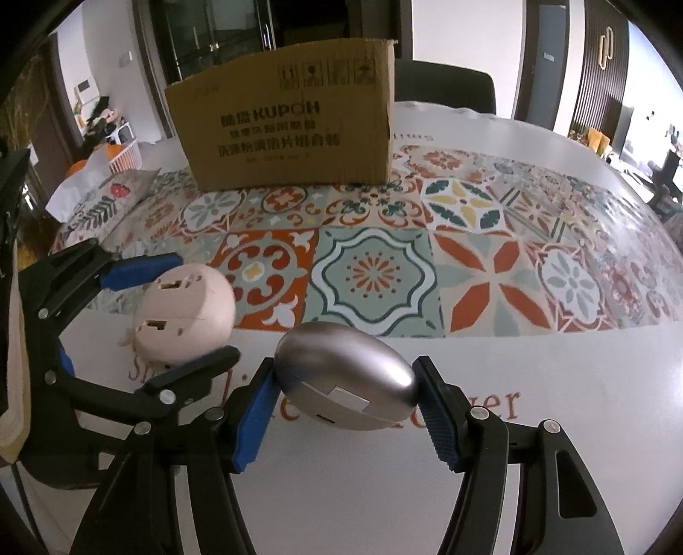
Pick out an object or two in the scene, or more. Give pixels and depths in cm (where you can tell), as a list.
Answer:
- floral pouch (107, 201)
- open brown cardboard box (290, 124): 20.4 cm
- patterned tablecloth (372, 273): 18.8 cm
- silver egg-shaped case (346, 380): 8.8 cm

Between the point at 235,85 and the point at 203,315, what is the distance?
0.21 m

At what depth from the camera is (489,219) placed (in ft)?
0.72

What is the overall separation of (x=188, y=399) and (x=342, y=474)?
0.09 m

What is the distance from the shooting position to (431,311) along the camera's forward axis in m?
0.17

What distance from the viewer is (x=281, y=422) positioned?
13.1 cm

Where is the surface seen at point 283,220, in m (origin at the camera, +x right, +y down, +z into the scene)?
(-0.057, -0.067, 0.232)

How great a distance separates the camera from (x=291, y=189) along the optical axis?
26.6 centimetres

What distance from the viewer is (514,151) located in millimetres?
329

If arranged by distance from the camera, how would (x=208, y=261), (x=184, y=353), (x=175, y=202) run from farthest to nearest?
(x=175, y=202)
(x=208, y=261)
(x=184, y=353)

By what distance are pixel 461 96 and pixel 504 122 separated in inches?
8.57

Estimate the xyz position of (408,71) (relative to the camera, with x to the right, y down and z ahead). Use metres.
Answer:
(0.187, -0.660, 0.555)

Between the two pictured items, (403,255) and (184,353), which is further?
(403,255)

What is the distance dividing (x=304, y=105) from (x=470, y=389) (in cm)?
25.4

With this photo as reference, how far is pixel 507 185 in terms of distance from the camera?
25.8 centimetres

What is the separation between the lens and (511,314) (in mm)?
160

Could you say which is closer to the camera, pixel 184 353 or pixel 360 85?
pixel 184 353

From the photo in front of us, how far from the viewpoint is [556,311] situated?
156 mm
